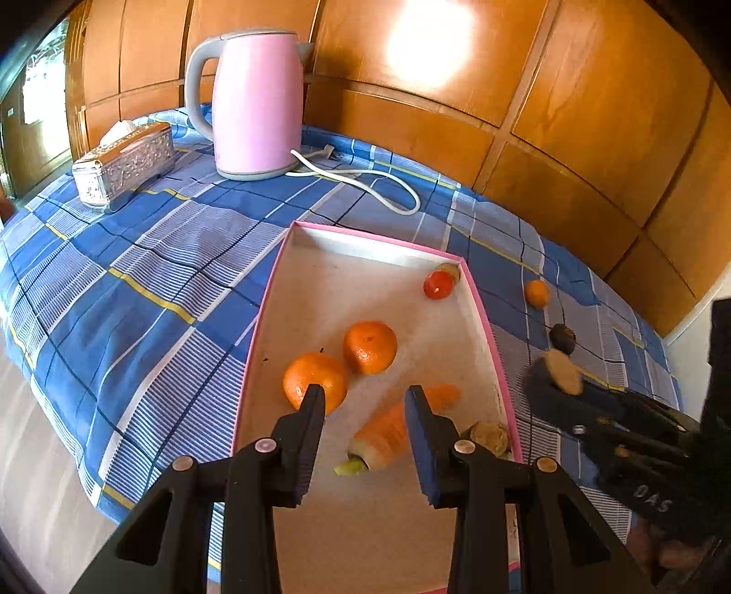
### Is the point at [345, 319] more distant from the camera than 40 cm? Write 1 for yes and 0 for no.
0

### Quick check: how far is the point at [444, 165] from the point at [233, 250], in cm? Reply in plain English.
Between the point at [444, 165] and the point at [233, 250], the distance is 41.6 cm.

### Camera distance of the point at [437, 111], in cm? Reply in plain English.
From where the picture was taken, the point at [437, 111] is about 39.4 cm away.

